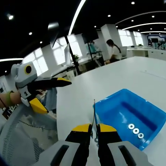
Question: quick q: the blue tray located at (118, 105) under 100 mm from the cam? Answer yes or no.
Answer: no

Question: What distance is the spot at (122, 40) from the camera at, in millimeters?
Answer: 4017 mm

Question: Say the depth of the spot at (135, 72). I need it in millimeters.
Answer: 394 mm

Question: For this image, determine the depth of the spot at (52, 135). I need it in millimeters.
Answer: 193 mm

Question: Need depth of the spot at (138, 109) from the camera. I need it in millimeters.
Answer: 155 mm

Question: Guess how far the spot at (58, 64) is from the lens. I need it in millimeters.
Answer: 4065 mm

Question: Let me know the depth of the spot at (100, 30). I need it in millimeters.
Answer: 3839 mm

